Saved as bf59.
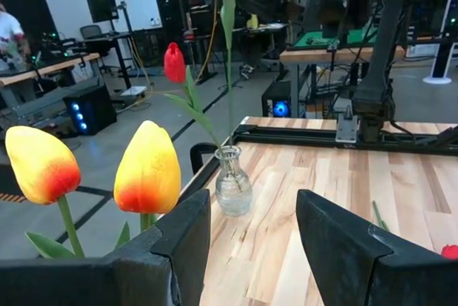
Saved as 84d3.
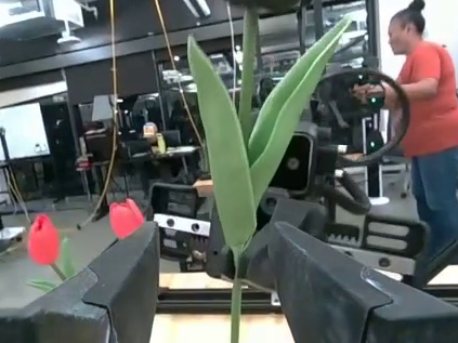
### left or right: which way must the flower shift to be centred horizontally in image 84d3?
right

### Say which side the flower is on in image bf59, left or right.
left

